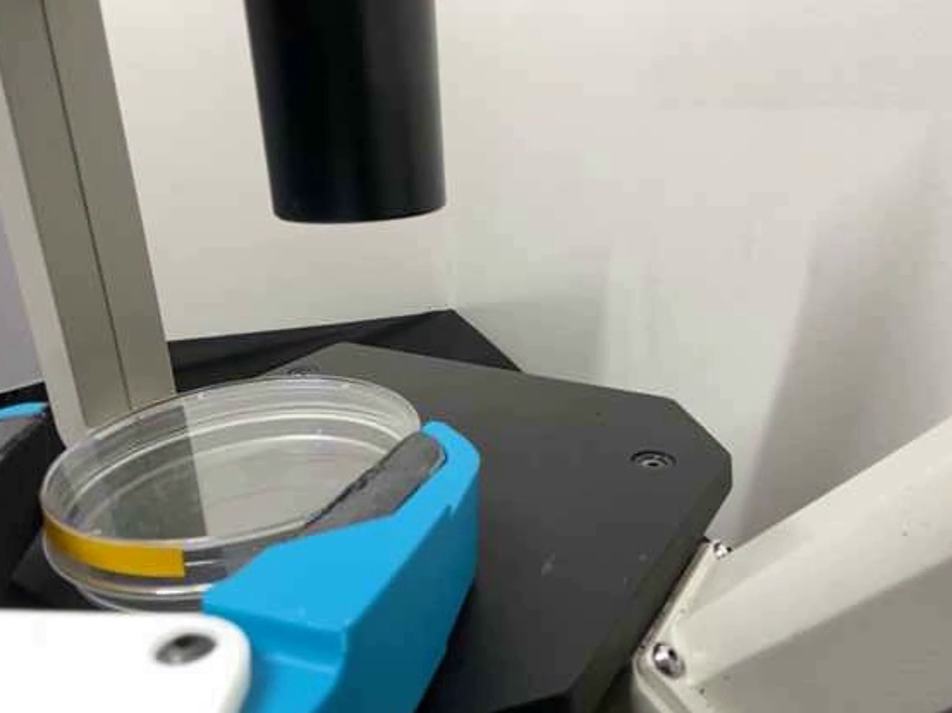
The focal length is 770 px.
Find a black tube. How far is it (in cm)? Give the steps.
Position in the image: (341, 28)
Endpoints: (259, 92), (437, 82)
Apparent size = √((437 - 259)² + (92 - 82)²) = 178 px
Real size ≈ 4.4 cm
Depth = focal length × real size / apparent size = 770 × 4.4 / 178 = 19.0 cm
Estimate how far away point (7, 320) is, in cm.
38.7
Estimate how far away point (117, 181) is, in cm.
30.3
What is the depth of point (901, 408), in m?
0.346
